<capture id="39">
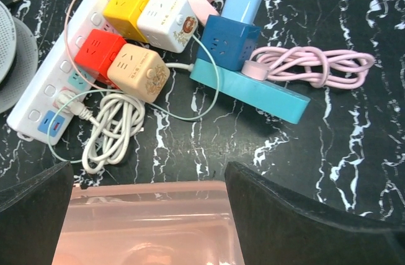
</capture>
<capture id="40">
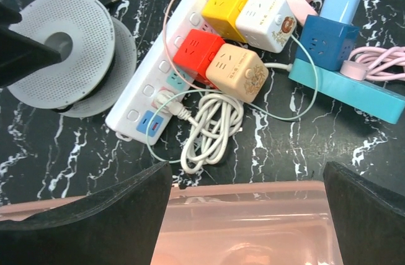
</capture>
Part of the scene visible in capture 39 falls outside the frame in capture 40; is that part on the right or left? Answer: right
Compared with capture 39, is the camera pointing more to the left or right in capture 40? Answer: left
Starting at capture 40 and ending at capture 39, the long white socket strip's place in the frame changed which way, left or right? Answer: left
